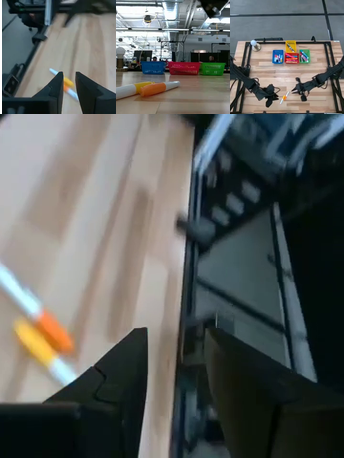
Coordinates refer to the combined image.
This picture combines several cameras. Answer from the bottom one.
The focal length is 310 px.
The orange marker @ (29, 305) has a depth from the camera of 0.23 metres.
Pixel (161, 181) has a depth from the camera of 0.42 metres.
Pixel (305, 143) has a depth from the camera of 1.98 metres.
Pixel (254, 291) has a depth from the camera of 2.08 metres.
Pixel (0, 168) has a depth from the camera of 0.27 metres.
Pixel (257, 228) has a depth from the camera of 2.53 metres.
